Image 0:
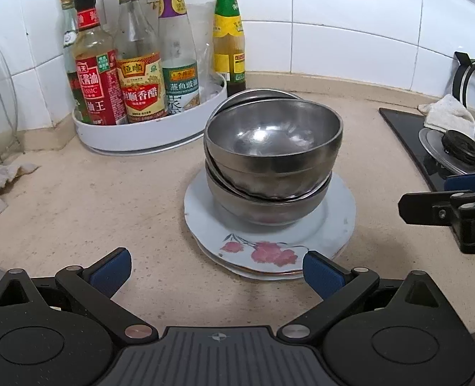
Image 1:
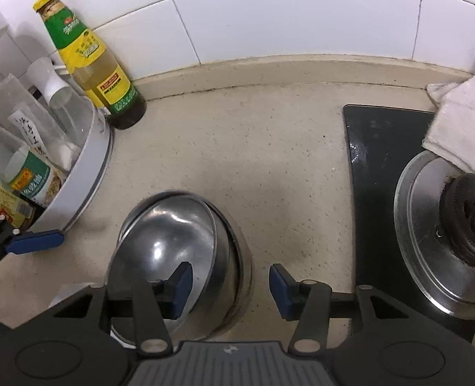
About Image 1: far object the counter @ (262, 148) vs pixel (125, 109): pixel (125, 109)
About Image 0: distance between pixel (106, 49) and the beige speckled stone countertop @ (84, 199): 21cm
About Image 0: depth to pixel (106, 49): 30cm
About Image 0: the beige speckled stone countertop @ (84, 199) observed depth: 32cm
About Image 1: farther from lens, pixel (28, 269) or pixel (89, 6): pixel (28, 269)
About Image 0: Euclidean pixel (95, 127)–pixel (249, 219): 29cm
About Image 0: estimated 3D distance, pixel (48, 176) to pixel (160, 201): 23cm
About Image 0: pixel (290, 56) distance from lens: 56cm
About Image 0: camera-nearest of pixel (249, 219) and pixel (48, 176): pixel (249, 219)
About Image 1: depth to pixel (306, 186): 28cm
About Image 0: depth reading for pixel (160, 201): 32cm
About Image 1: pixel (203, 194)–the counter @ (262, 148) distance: 9cm
